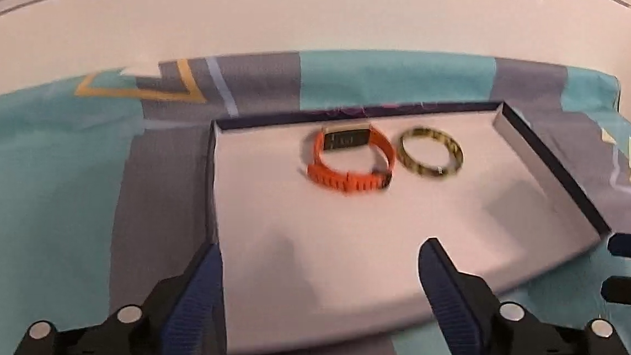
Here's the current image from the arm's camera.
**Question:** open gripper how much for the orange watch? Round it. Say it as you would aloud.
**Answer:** Seven centimetres.

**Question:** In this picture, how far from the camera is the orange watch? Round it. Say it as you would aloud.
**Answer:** Twenty-eight centimetres.

